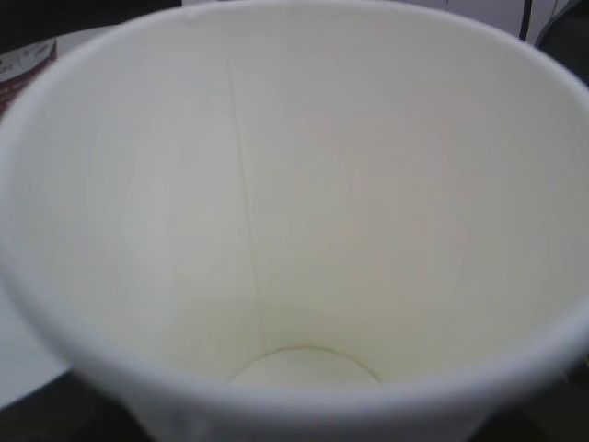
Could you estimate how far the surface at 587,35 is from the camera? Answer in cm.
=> 34.4
